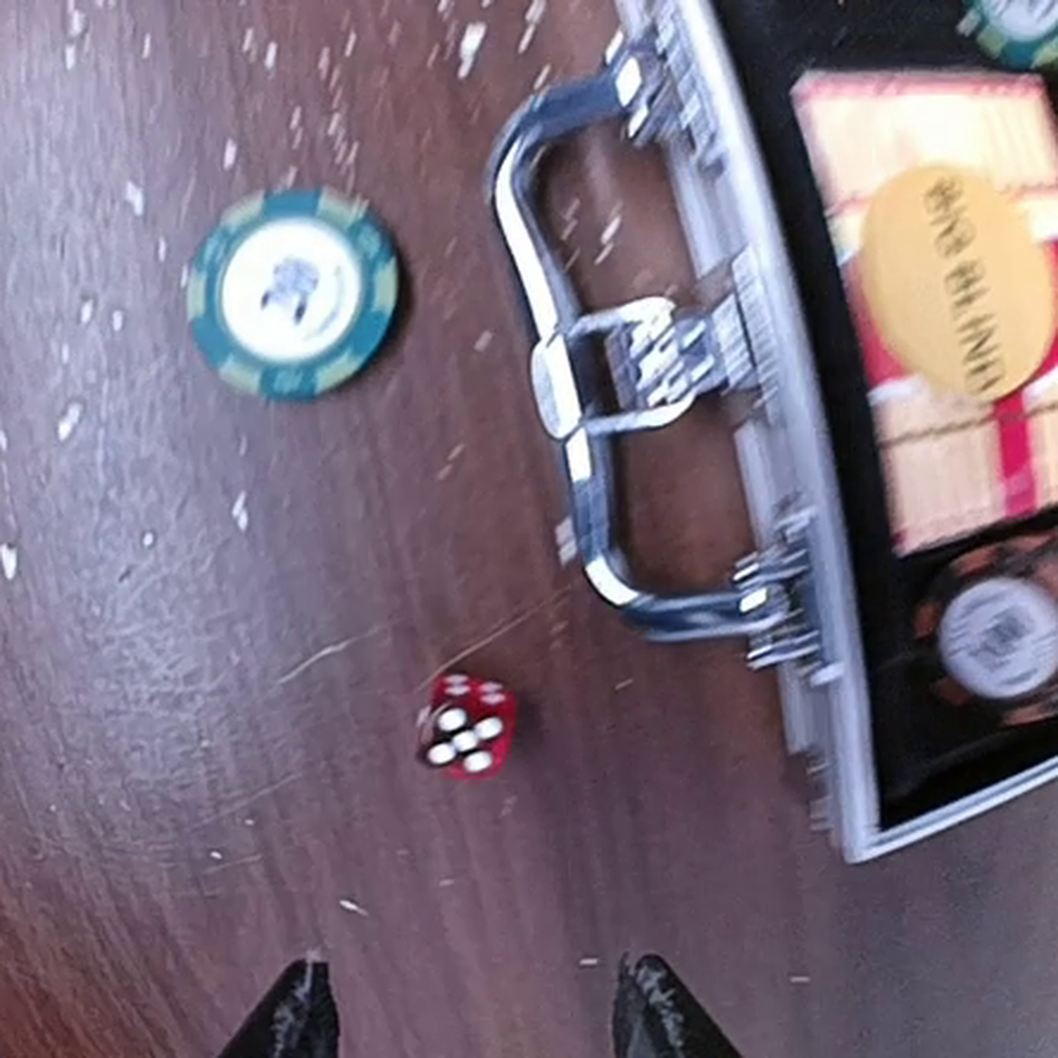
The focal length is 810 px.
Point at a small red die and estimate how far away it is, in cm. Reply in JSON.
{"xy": [467, 723], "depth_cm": 14.8}
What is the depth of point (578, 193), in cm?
14.8
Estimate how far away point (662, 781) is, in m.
0.17
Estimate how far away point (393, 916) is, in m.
0.17
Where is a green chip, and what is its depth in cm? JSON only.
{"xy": [293, 286], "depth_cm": 14.2}
